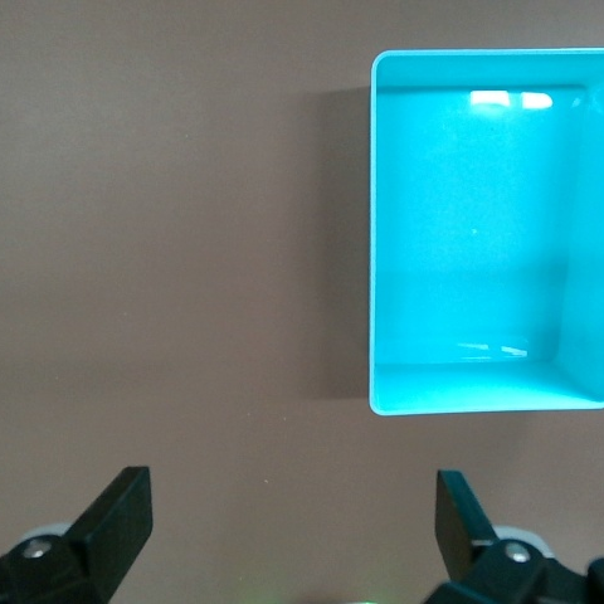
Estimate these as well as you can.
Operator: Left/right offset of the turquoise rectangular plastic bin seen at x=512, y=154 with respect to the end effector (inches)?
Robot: 8.0 right
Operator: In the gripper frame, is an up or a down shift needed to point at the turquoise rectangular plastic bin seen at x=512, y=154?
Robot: up
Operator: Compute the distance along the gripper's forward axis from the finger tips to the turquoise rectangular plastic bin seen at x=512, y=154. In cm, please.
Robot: 35.9
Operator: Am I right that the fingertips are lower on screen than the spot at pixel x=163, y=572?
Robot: no
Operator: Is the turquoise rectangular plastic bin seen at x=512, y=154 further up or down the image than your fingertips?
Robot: up
